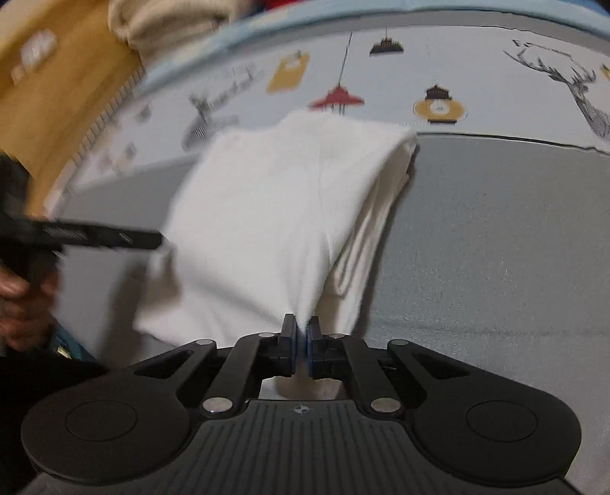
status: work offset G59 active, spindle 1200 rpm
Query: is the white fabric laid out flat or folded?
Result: Folded over
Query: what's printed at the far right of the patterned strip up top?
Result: A deer with antlers
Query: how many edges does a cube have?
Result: A cube has 12 edges.
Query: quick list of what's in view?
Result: A white cloth item, a black gripper, a hand with another dark tool, a grey patterned surface and some beige fabric.
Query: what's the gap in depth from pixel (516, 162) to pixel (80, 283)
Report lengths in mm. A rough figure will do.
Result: 204 millimeters
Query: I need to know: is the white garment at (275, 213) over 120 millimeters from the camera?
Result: yes
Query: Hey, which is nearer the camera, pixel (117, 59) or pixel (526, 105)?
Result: pixel (526, 105)
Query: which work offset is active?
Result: The active work offset is G59.
